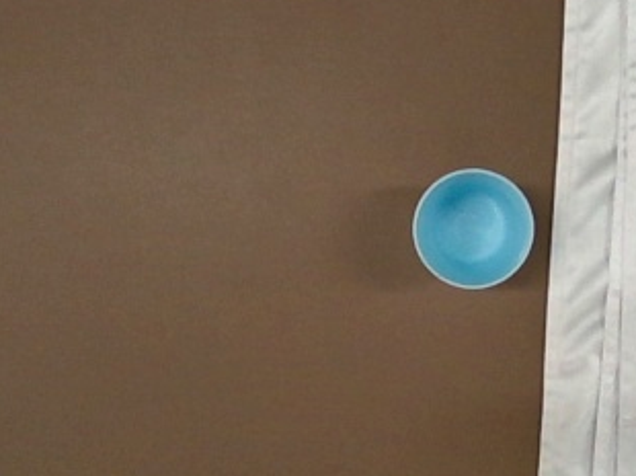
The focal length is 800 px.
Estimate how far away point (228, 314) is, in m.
0.605
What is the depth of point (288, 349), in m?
0.606
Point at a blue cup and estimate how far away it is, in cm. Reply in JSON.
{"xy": [472, 226], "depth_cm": 58.0}
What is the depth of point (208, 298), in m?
0.605
